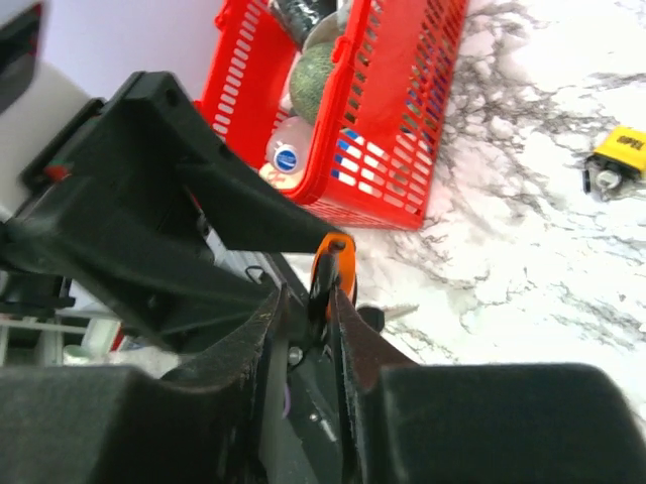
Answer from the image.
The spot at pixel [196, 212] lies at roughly 20.2 centimetres from the camera.
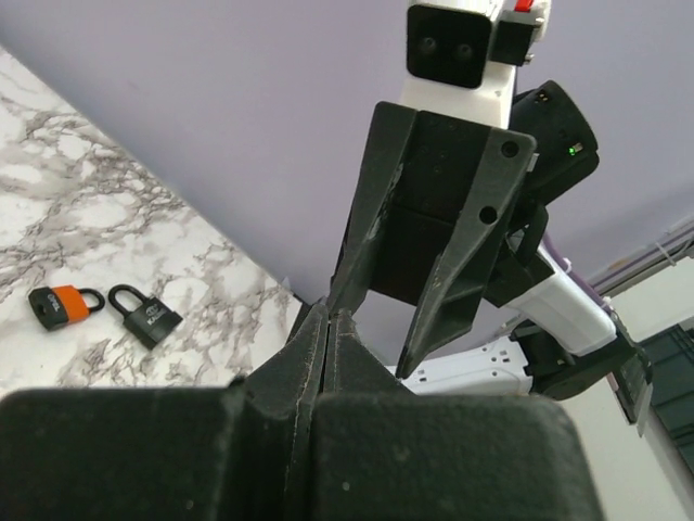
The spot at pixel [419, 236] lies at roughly 22.5 centimetres from the camera.
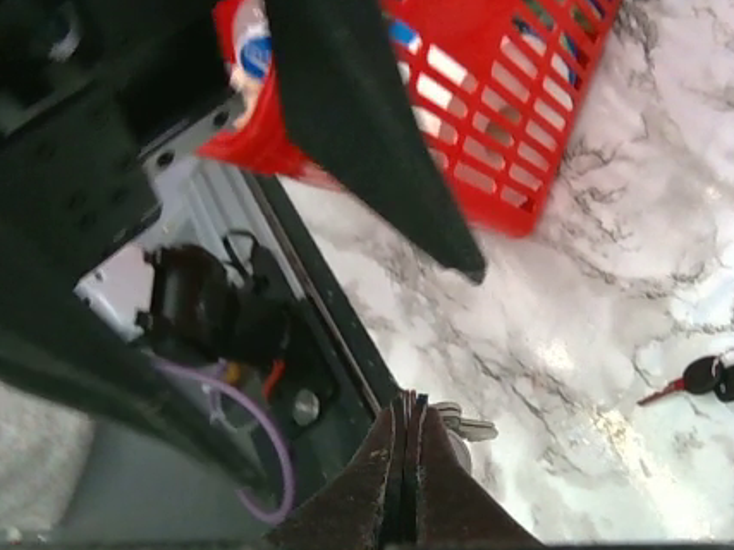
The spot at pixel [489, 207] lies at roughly 41.0 centimetres from the camera.
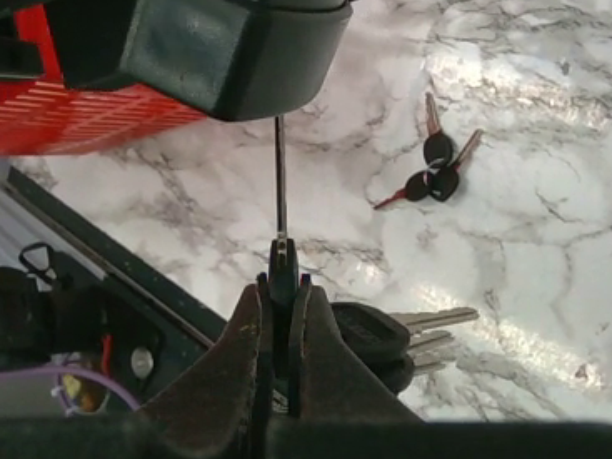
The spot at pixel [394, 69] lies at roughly 47.0 centimetres from the camera.
